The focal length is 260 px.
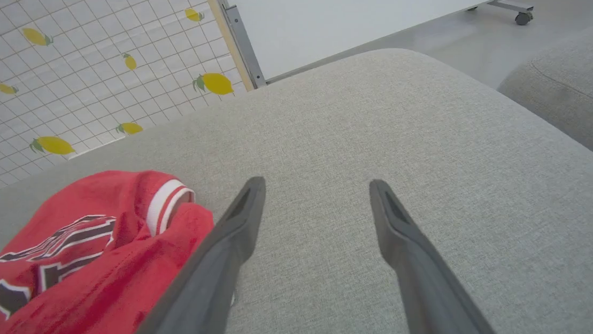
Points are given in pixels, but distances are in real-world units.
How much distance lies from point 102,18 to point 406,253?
3.117 ft

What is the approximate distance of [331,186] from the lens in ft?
0.82

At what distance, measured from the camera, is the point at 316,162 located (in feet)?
0.90

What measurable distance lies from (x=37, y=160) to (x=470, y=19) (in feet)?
6.24

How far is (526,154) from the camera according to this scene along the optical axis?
23.2 cm

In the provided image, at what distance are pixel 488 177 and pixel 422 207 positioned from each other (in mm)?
69

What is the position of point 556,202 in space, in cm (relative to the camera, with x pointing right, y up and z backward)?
(20.8, -2.9, -19.5)

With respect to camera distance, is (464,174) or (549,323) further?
(464,174)

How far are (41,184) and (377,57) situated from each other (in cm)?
55.1

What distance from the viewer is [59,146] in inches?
35.75

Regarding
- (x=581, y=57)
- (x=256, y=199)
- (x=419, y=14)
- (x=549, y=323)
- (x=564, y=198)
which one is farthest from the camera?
(x=419, y=14)

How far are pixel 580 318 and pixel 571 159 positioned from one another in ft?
0.48

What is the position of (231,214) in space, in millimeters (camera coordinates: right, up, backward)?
(-21, -16, -89)

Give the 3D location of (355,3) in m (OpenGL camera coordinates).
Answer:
(0.236, 0.645, -1.007)

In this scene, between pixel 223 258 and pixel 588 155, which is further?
pixel 588 155

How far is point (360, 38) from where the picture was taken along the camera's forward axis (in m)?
1.10

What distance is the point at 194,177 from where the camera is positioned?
0.986 ft

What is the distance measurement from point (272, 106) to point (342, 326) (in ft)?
0.93

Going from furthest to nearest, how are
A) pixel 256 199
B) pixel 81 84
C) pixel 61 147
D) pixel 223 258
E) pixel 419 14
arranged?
1. pixel 419 14
2. pixel 61 147
3. pixel 81 84
4. pixel 256 199
5. pixel 223 258

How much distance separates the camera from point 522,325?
5.79 inches

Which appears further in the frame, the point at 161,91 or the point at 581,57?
the point at 161,91

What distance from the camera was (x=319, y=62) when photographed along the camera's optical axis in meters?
1.11

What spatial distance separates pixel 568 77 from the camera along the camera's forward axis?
1.072 ft
